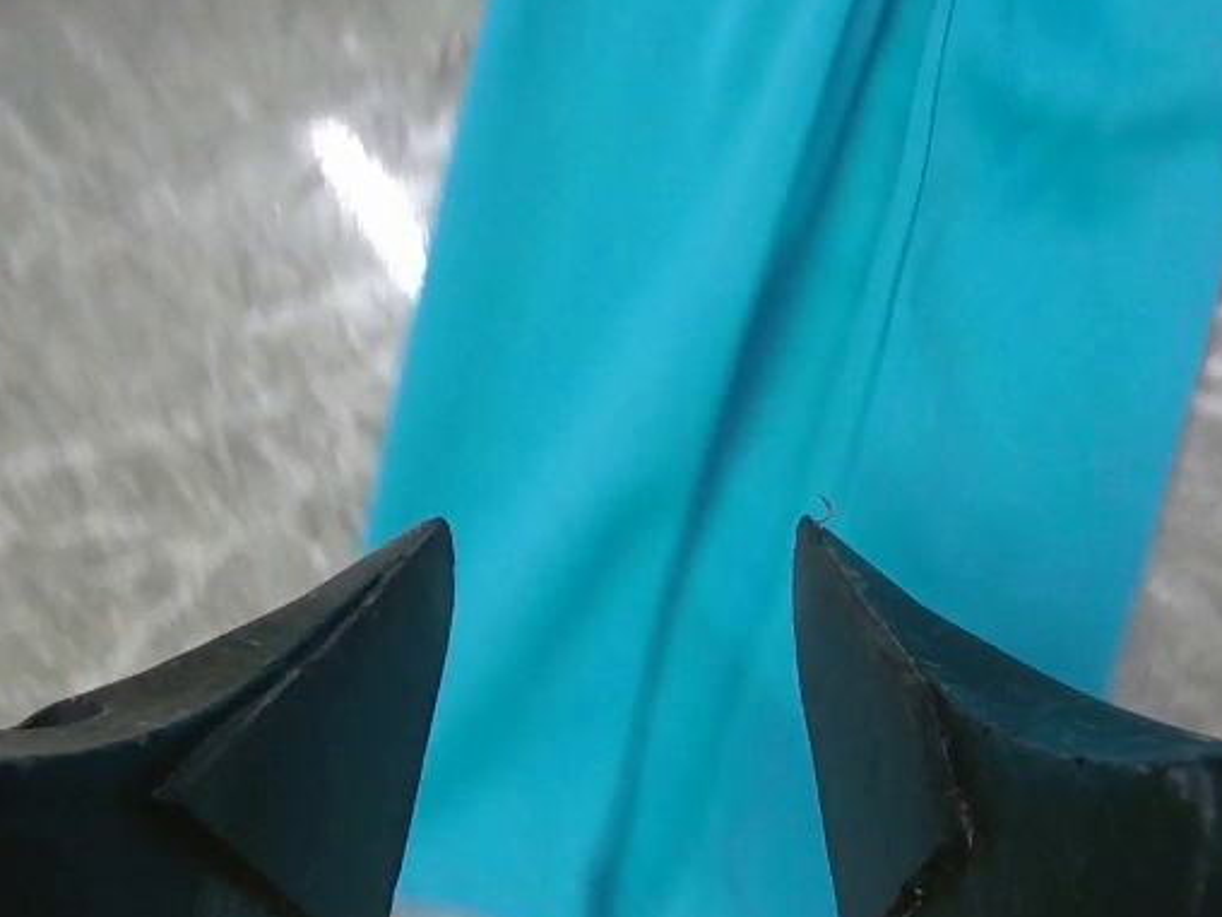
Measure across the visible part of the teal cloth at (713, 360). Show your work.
Real size ≈ 22.4 cm
Edge pixels: (424, 294), (1169, 464)
Apparent size = √((1169 - 424)² + (464 - 294)²) = 764 px
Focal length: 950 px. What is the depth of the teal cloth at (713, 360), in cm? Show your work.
Depth = focal length · real size / apparent size = 950 · 22.4 / 764 = 27.9 cm
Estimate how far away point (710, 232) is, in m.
0.275
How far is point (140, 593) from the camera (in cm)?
33.7
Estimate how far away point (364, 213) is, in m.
0.308
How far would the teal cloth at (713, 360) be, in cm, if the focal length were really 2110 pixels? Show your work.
Depth = focal length · real size / apparent size = 2110 · 22.4 / 764 = 61.9 cm
